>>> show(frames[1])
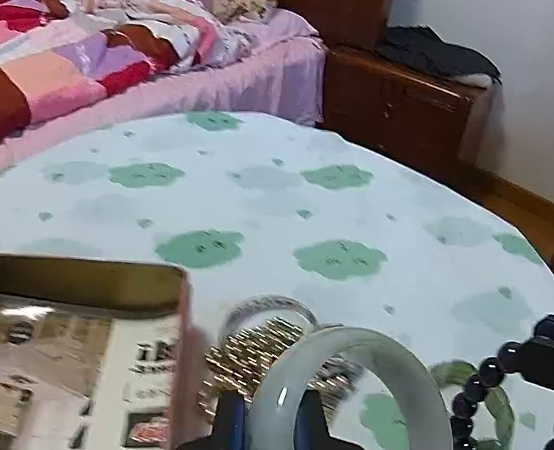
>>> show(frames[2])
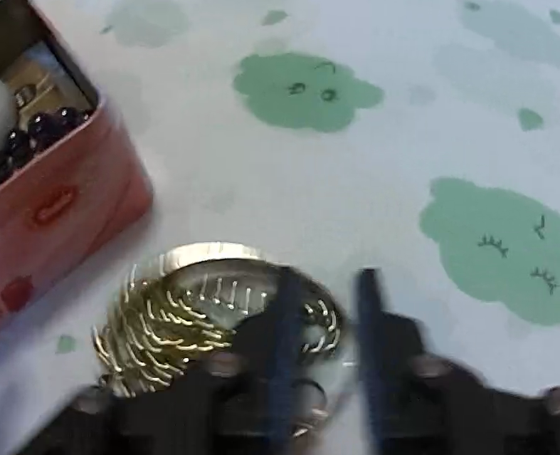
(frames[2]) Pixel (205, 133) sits 17.2 cm from the camera.
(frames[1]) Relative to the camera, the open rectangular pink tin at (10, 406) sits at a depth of 21.6 cm.
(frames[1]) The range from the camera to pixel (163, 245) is 35.4 cm.
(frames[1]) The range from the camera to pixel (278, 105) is 142.1 cm.
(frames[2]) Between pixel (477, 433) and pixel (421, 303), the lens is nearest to pixel (477, 433).
